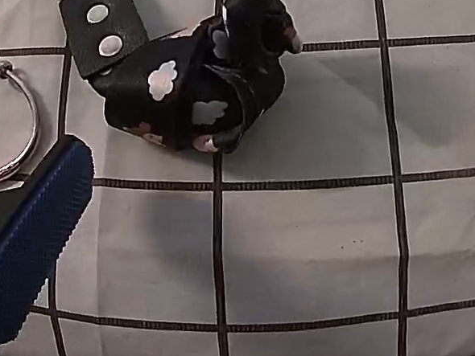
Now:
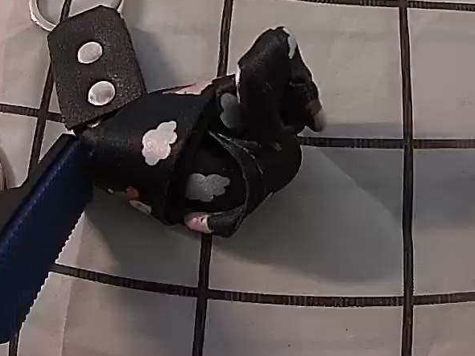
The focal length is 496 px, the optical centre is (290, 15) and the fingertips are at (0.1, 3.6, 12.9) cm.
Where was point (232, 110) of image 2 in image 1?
[223, 44]
